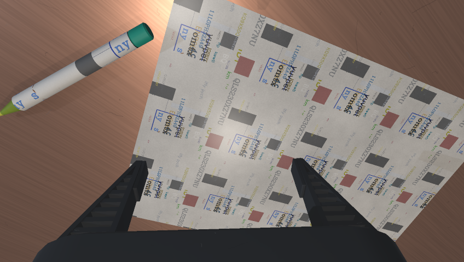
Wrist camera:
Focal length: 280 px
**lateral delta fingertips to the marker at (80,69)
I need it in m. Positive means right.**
-0.095

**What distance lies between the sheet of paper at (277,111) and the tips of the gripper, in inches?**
4.4

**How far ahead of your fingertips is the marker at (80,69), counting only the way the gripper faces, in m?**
0.086

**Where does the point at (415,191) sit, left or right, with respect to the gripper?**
right

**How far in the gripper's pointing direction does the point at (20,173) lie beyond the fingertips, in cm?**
8.6

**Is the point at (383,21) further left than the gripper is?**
No.

